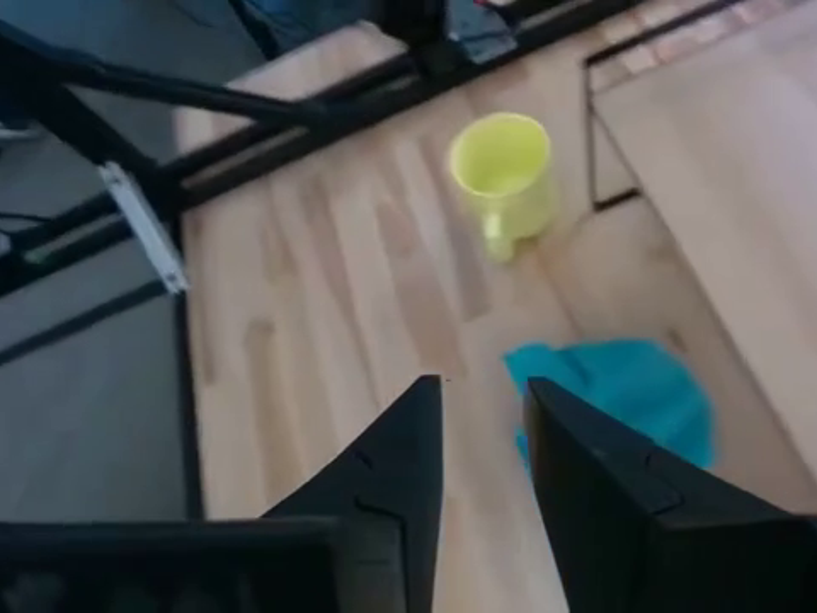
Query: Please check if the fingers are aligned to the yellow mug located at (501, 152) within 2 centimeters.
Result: no
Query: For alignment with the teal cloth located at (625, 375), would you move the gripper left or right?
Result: right
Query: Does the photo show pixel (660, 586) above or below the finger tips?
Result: below
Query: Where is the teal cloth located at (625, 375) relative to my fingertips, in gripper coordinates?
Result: 0.118 meters to the right / 0.130 meters down / 0.255 meters forward
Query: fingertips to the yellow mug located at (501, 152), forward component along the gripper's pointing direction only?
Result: 0.422 meters
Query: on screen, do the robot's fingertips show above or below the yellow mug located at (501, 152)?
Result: below
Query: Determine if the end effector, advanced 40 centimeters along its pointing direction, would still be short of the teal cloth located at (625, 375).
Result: no
